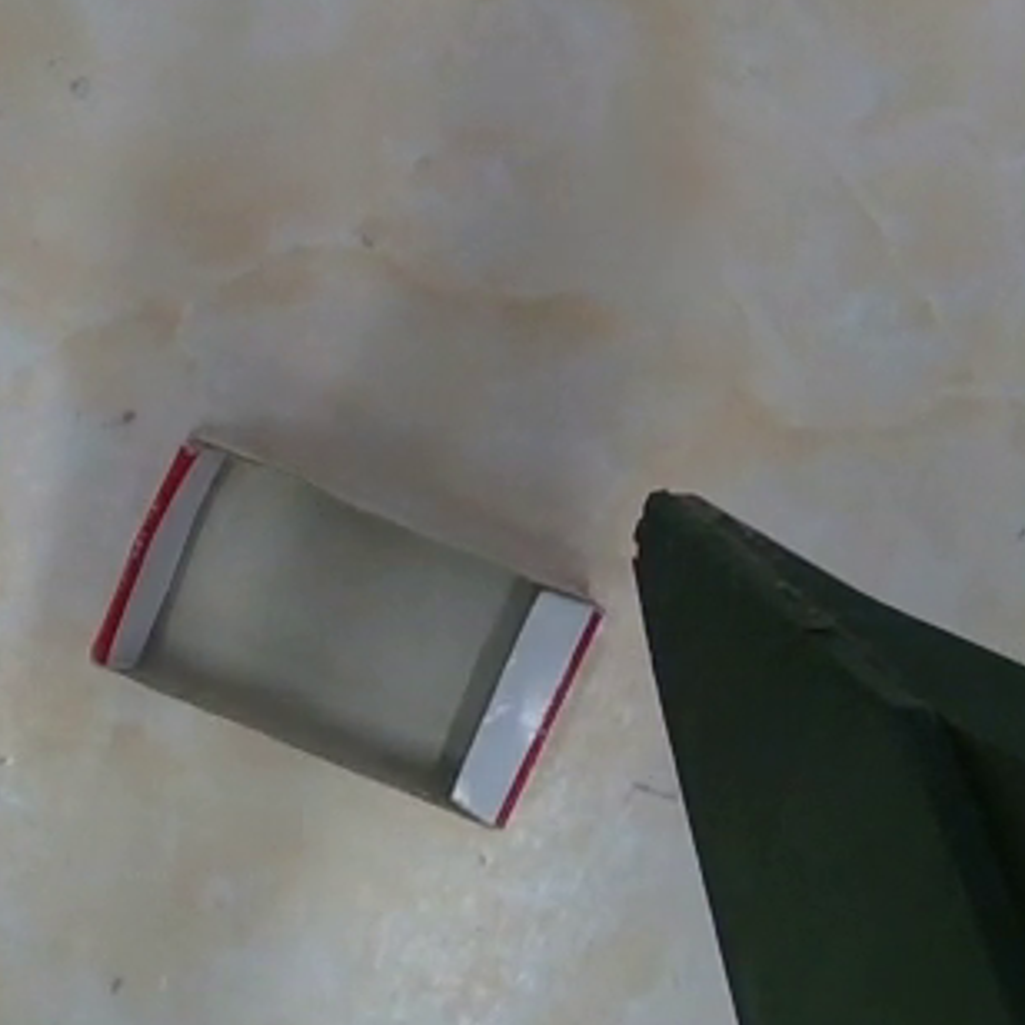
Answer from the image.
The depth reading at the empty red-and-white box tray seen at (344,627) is 20.4 centimetres.
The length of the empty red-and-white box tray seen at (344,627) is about 6.9 centimetres.
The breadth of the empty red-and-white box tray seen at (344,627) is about 3.8 centimetres.
